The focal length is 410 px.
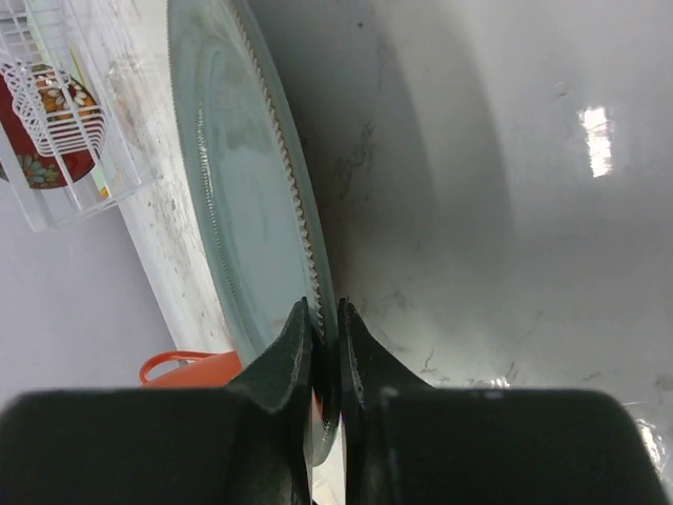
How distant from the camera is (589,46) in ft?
0.261

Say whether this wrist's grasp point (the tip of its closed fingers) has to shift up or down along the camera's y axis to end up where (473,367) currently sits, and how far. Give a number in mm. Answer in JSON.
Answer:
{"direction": "down", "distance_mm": 18}

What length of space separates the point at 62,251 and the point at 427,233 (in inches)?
34.56

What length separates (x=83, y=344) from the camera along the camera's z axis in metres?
0.832

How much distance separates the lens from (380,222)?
0.153 m

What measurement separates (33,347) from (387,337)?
0.871m

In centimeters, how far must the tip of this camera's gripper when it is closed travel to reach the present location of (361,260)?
3.3

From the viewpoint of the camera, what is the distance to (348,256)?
18.0 cm

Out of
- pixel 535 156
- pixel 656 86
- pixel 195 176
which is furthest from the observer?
pixel 195 176

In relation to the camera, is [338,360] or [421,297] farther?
[421,297]

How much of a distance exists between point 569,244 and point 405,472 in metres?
0.085

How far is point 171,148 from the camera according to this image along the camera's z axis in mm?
345

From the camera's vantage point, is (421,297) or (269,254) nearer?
(421,297)

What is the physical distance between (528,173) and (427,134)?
0.033 metres

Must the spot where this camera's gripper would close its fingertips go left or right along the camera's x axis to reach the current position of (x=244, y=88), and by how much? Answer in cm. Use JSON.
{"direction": "left", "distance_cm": 3.9}

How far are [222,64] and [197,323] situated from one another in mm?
425

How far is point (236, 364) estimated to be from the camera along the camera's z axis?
382 millimetres

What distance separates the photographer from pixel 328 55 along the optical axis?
5.61 inches

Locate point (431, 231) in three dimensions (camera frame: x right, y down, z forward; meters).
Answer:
(0.031, -0.007, 0.133)

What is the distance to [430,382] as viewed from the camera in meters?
0.164

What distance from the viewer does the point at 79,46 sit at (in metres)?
0.517

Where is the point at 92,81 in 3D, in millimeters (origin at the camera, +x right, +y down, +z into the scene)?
(-321, -227, 538)

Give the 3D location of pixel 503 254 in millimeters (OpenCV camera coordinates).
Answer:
(47, 0, 114)

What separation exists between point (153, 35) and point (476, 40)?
266 millimetres

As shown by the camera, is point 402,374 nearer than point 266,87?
Yes

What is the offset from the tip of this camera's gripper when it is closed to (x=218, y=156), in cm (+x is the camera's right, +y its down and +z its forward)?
(-6.5, -7.7, 8.8)

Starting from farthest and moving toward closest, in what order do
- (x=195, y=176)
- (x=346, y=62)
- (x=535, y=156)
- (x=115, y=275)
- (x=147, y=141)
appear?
(x=115, y=275), (x=147, y=141), (x=195, y=176), (x=346, y=62), (x=535, y=156)
